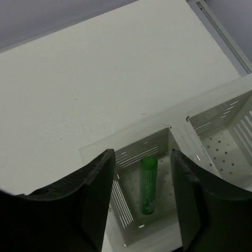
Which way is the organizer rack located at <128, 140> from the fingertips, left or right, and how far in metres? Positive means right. -0.012
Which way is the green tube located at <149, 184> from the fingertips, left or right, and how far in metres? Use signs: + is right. +0.008
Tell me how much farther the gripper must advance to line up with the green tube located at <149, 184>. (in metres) 0.024
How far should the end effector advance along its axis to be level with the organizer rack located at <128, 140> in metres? 0.029
